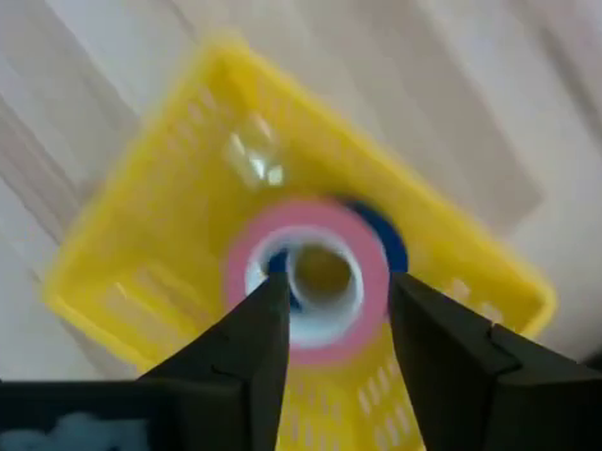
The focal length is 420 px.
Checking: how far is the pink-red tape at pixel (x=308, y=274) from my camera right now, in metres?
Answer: I'd say 0.199m.
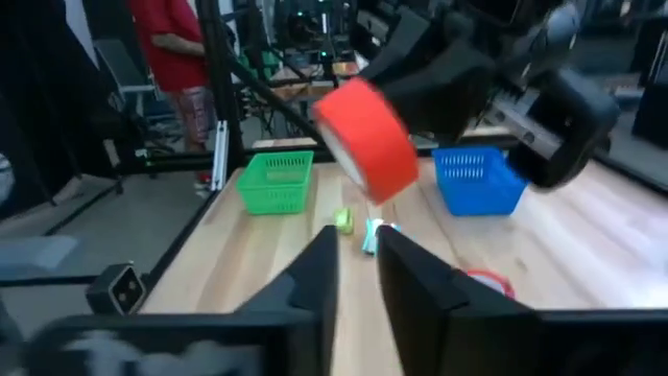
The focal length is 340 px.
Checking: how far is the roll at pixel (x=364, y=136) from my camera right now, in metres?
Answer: I'd say 0.147m.
